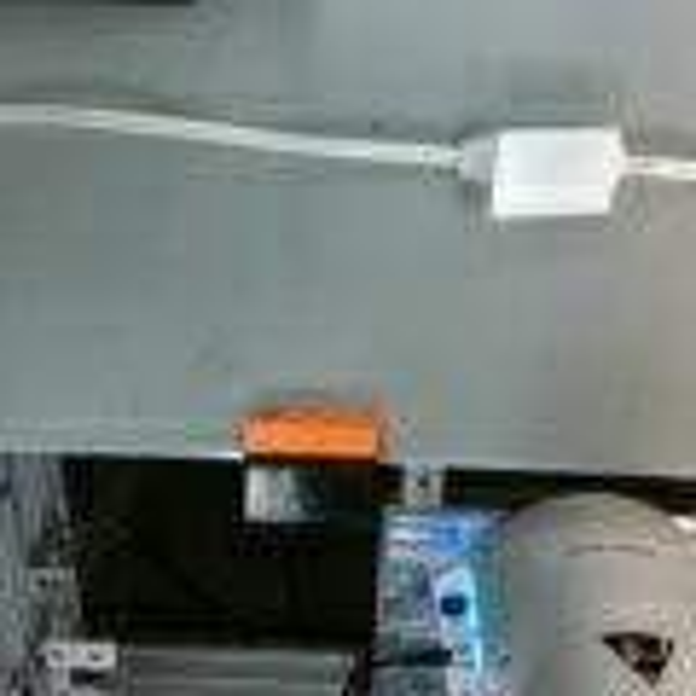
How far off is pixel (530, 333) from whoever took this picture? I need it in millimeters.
Looking through the camera, pixel (530, 333) is about 366 mm away.
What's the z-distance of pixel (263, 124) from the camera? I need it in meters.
Pixel (263, 124) appears at a camera distance of 0.329 m.
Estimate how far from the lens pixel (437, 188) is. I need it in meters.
Pixel (437, 188) has a depth from the camera of 0.340 m.
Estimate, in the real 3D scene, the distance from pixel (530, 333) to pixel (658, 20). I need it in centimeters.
The distance of pixel (530, 333) from pixel (658, 20) is about 12.4 cm.
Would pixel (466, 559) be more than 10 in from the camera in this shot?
Yes
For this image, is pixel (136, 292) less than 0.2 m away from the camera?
No
